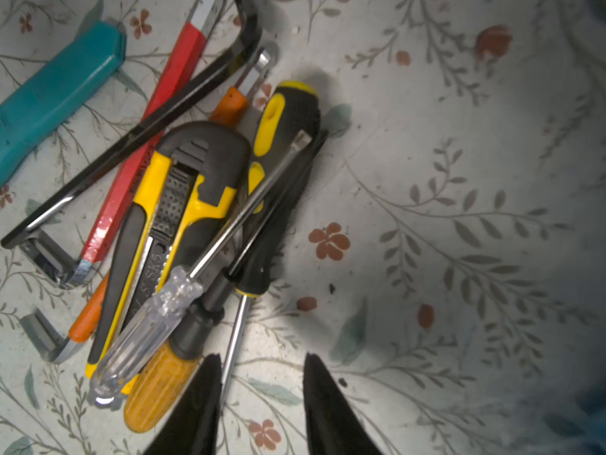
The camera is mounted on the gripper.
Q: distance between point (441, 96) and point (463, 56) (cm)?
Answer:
1.5
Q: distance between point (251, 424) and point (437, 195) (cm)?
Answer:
13.4
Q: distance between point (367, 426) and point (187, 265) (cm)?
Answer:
10.6
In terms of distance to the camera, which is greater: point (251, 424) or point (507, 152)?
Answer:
point (251, 424)
